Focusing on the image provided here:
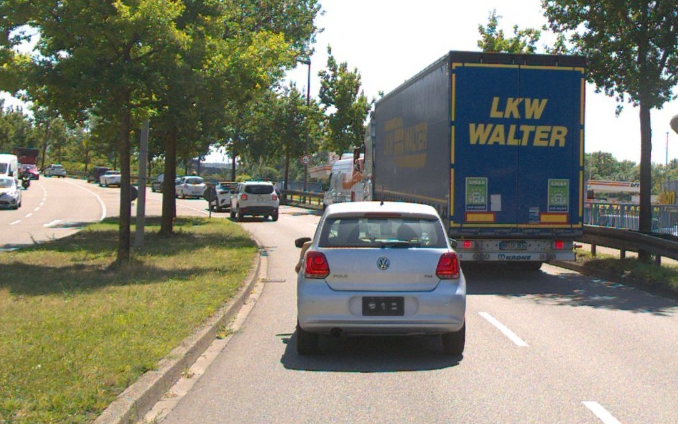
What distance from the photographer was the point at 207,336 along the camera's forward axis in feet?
34.3

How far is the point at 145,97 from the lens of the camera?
17.6 m

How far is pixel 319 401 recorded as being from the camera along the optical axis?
301 inches

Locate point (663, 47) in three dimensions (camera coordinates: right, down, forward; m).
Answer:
(6.05, -2.93, 18.26)

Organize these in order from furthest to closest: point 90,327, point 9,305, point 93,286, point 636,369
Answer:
point 93,286 > point 9,305 > point 90,327 > point 636,369

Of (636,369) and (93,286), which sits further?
(93,286)

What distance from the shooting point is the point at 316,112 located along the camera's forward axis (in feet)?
183

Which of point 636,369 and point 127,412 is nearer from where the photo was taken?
point 127,412

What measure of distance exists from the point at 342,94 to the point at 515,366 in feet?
150

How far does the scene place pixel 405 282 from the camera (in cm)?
942

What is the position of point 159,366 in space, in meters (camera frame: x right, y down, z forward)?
(-1.43, 1.18, 8.34)

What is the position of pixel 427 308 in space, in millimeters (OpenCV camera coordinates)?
(820, 857, 9367)

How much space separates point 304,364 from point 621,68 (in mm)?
14618

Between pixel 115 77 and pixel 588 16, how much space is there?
32.7 ft

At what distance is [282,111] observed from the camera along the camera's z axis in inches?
2630

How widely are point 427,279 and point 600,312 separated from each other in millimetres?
4917

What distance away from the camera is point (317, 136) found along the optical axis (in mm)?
67279

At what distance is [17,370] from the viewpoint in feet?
27.1

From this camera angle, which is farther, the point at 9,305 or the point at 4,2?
the point at 4,2

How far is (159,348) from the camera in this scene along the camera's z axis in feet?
30.4

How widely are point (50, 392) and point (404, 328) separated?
3.31 meters

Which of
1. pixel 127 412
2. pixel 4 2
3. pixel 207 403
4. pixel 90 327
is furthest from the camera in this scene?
pixel 4 2

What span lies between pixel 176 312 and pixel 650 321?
5857 millimetres
